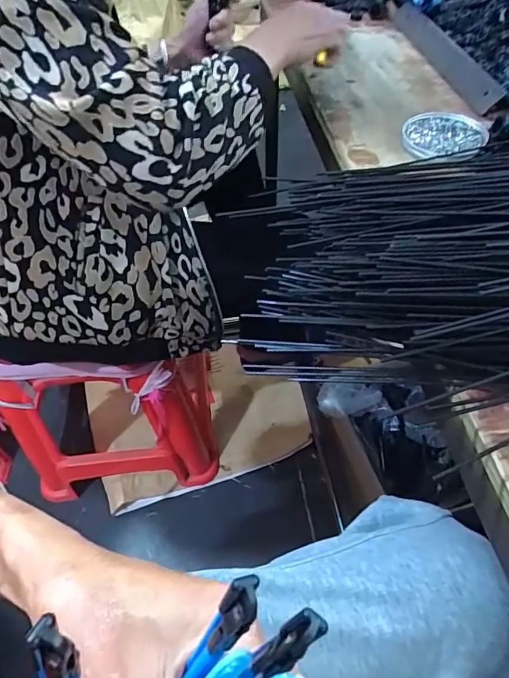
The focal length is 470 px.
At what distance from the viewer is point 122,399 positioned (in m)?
1.17

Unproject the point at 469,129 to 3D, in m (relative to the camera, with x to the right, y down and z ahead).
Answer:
(0.241, -0.234, 0.520)

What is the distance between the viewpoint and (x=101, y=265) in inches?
22.16

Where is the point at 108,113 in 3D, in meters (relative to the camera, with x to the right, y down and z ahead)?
(-0.119, -0.184, 0.379)

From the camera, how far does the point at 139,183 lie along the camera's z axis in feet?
1.35

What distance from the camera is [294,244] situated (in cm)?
61.5

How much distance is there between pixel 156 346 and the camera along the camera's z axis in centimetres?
64.8

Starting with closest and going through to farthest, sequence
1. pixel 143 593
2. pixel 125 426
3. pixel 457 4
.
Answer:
1. pixel 143 593
2. pixel 457 4
3. pixel 125 426

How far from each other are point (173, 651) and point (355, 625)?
17.8 cm

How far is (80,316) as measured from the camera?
0.58m

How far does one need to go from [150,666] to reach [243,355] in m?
0.85

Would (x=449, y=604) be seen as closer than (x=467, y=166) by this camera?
Yes

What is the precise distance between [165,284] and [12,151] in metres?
0.21

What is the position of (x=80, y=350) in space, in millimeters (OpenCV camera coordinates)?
(-232, 15, 618)

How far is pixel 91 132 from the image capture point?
1.257 ft

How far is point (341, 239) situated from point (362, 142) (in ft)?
0.38

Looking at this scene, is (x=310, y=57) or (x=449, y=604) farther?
(x=310, y=57)

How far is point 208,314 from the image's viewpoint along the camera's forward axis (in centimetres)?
62.7

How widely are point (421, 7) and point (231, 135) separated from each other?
47.0 cm

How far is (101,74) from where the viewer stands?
374 mm

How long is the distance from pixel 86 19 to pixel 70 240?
24.3 centimetres

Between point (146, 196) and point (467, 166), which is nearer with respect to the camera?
point (146, 196)

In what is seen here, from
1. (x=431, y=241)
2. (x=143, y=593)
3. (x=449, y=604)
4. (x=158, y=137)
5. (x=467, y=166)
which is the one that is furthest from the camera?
(x=431, y=241)
